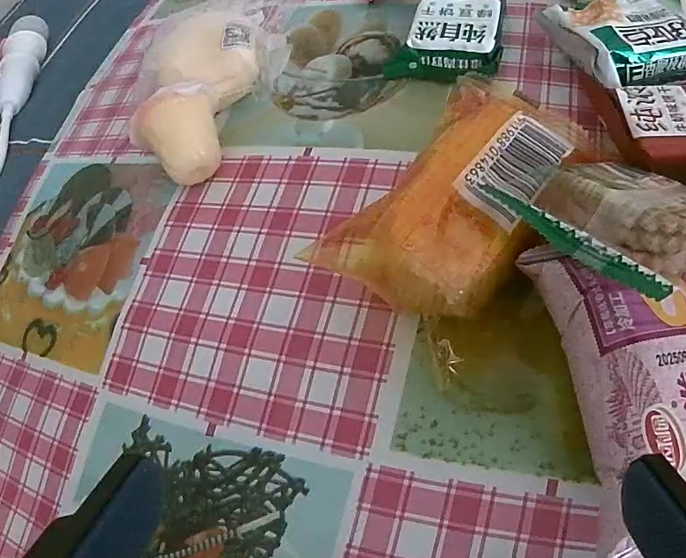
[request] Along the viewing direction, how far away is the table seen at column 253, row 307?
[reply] About 8.3 in
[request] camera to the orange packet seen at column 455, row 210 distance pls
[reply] About 6.4 in
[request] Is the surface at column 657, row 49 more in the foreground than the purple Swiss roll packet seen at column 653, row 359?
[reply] No
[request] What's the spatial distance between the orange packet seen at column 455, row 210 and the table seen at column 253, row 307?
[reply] About 3.6 in
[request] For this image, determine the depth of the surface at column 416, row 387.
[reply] About 7.0 in
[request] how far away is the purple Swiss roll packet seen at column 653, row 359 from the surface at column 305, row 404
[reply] About 4.6 in
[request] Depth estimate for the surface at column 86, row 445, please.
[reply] About 8.0 in
